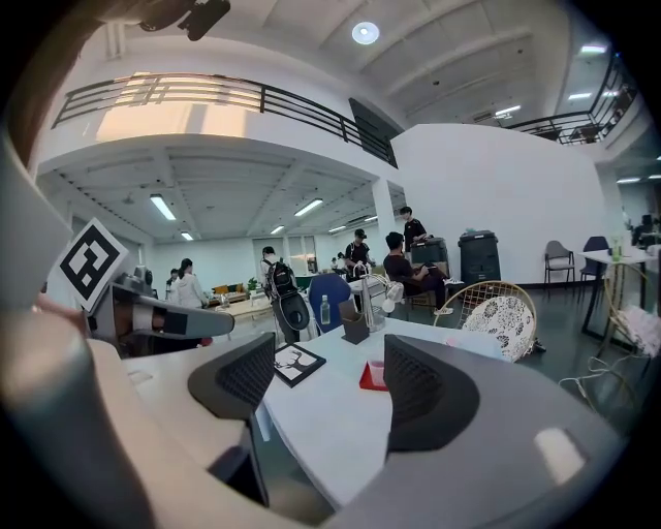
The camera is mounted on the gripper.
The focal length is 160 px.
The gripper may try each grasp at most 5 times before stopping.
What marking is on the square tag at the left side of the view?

It has a black and white blocky marker pattern.

Does the surface at [454, 221] lie farther from the camera than the spot at pixel [376, 372]? (Y/N)

Y

From this vantage point, how far off is the surface at [284, 191]? Round it. Answer in a sentence.

The range from the camera to the surface at [284, 191] is 2.8 m.

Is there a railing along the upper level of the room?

Yes, a dark railing runs along the upper level.

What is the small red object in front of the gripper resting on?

The red object is resting on the white table.

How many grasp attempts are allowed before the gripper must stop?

5 attempts

